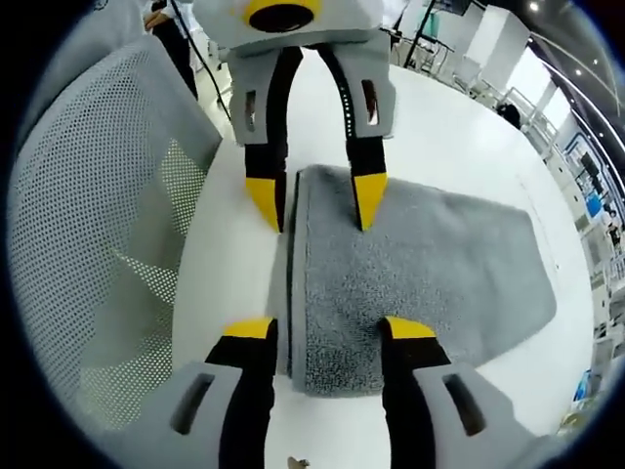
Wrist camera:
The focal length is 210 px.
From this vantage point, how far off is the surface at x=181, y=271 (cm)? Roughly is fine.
13 centimeters
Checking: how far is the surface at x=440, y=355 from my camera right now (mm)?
63 millimeters
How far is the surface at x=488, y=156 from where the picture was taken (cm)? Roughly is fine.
30 centimeters
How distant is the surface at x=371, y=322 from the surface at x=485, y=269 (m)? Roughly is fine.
0.13 meters
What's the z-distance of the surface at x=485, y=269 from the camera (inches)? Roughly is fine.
6 inches
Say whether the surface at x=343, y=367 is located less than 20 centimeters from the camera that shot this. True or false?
True
